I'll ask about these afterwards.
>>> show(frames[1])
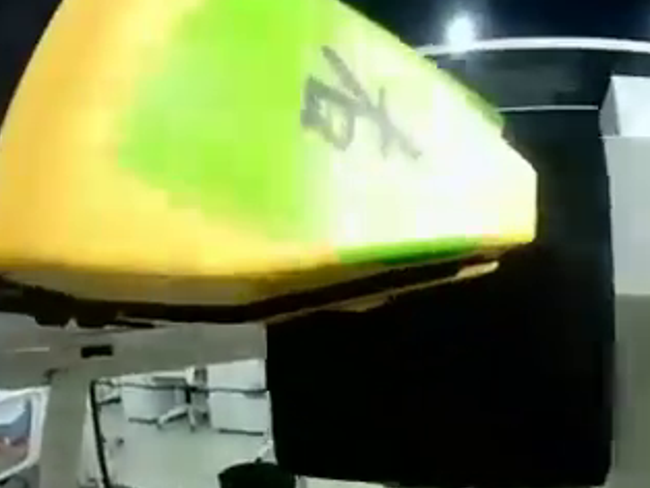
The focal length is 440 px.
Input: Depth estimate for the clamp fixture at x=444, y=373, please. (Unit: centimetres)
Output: The camera is 5.1 cm from the clamp fixture at x=444, y=373.
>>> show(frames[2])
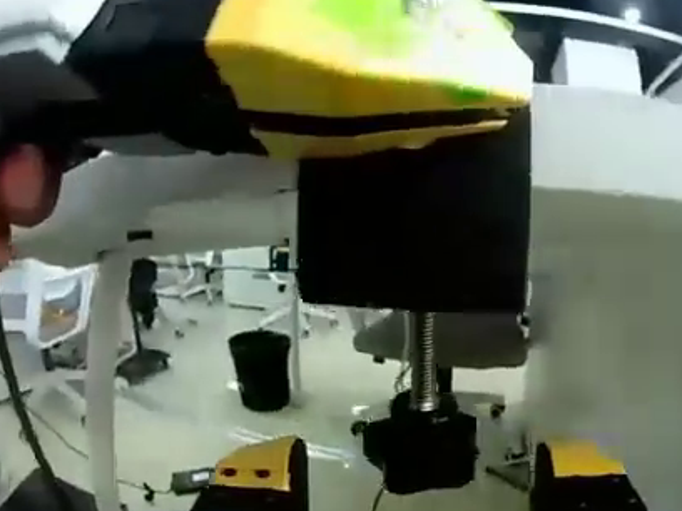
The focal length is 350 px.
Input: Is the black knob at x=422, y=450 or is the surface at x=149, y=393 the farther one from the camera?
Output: Looks like the surface at x=149, y=393.
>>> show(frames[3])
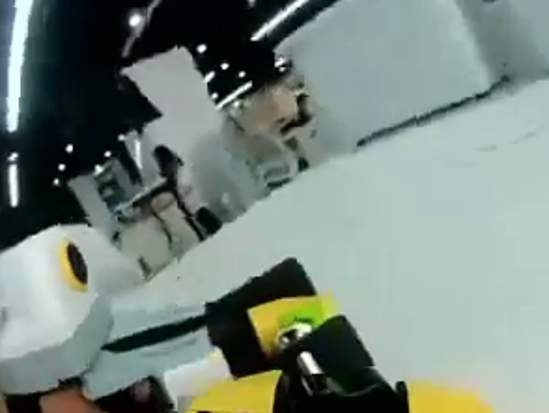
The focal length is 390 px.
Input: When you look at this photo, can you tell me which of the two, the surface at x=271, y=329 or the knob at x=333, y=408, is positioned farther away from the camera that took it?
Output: The surface at x=271, y=329 is deeper.
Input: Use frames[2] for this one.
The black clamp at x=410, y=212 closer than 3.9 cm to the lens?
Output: No.
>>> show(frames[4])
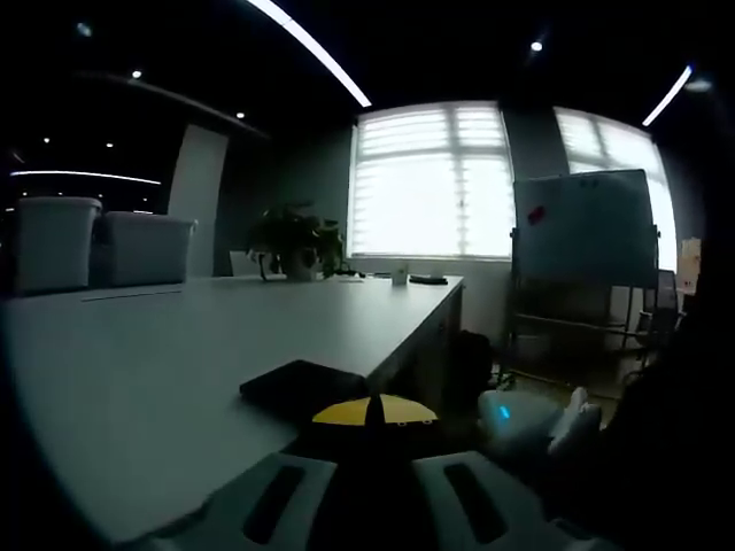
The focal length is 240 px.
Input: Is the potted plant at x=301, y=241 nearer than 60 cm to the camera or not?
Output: No.
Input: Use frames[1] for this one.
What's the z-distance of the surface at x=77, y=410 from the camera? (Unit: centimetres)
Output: Depth: 48.6 cm.
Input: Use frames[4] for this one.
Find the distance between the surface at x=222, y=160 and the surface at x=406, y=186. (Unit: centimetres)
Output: It comes to 245.5 cm.
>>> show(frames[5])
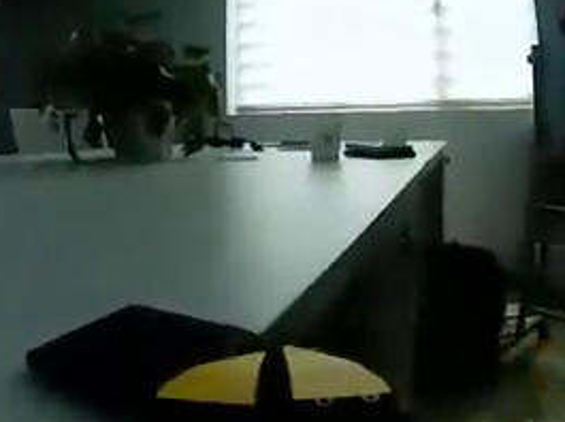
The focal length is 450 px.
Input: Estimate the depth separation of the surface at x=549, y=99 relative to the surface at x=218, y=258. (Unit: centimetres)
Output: Looks like 98.6 cm.
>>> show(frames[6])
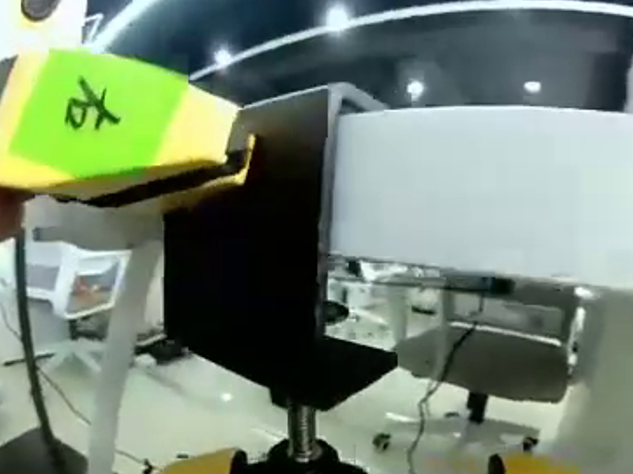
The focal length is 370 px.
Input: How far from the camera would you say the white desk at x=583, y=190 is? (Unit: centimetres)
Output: About 3.6 cm.
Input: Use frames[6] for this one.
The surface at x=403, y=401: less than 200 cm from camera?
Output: Yes.
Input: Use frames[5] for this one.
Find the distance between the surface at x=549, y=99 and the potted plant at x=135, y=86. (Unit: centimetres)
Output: About 120.0 cm.
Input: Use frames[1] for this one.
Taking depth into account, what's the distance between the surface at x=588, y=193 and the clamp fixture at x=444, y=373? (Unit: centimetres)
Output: Somewhere around 3.0 cm.
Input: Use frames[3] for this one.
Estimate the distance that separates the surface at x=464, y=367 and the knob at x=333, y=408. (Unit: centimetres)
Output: Somewhere around 6.5 cm.
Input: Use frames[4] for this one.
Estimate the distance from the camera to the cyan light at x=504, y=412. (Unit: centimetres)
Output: The camera is 9.4 cm from the cyan light at x=504, y=412.
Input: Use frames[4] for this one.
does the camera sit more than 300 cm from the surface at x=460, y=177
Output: No.
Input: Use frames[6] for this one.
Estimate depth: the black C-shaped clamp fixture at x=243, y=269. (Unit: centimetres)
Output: Depth: 6.6 cm.
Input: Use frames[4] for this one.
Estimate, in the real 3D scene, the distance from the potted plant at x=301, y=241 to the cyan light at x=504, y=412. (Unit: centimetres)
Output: Just about 85.0 cm.
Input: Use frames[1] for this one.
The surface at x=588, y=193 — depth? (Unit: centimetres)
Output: Approximately 4.8 cm.
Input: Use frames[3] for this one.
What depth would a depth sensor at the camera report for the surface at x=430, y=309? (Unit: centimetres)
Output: 18.4 cm or so.
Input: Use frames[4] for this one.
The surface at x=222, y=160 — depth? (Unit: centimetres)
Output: Maybe 246.4 cm.
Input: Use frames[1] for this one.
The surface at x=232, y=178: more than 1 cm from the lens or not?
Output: Yes.
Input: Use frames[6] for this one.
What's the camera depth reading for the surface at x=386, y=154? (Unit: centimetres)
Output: I'd estimate 5.3 cm.
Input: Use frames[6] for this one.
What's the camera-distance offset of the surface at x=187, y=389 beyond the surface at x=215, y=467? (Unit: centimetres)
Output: Around 127.0 cm, I think.
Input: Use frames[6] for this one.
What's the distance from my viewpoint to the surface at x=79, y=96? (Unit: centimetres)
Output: About 4.7 cm from the camera.
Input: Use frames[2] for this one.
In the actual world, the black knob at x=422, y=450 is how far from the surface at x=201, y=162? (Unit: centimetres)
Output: Looks like 9.7 cm.
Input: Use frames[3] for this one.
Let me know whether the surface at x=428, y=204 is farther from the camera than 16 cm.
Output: Yes.
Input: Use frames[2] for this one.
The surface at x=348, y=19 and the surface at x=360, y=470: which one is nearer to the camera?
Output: That's the surface at x=348, y=19.
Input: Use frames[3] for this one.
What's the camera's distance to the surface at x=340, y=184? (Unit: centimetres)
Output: Roughly 56.8 cm.
